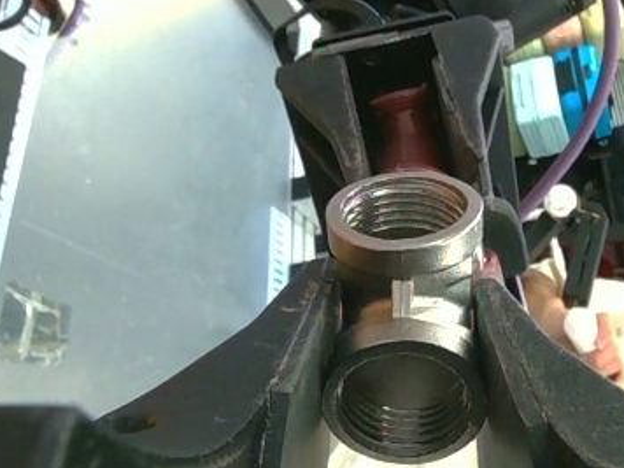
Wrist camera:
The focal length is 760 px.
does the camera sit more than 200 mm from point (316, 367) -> no
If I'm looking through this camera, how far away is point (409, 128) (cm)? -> 22.0 cm
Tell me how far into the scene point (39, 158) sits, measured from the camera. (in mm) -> 542 mm
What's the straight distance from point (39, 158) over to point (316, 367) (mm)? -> 481 mm
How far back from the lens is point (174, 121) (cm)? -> 70.3 cm
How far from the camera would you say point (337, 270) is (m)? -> 0.126 m
